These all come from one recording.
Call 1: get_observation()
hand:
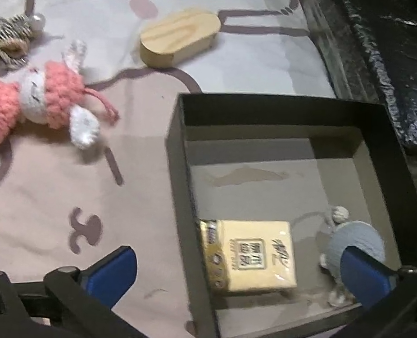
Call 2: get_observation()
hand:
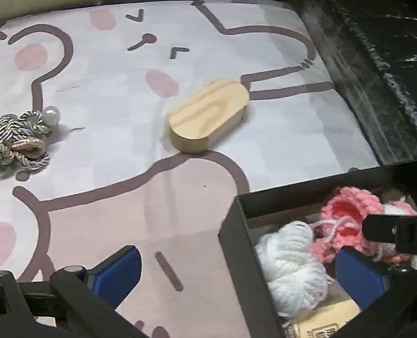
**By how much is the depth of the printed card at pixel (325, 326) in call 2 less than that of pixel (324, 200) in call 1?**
8.9 cm

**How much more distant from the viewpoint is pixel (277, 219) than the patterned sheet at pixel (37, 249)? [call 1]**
approximately 5.1 cm

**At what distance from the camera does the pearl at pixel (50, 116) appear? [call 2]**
approximately 28.0 cm

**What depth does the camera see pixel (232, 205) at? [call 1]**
approximately 27.8 cm

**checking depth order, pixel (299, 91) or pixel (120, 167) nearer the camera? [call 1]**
pixel (120, 167)

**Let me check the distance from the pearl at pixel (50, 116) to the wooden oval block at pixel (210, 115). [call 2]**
approximately 14.8 cm

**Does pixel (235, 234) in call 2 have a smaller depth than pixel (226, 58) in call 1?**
yep

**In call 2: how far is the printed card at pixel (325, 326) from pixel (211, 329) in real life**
approximately 8.4 cm

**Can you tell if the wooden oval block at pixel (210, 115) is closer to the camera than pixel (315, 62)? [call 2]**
yep

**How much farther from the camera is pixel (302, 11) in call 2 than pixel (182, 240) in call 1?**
19.8 cm

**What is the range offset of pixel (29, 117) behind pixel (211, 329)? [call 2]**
approximately 4.3 cm

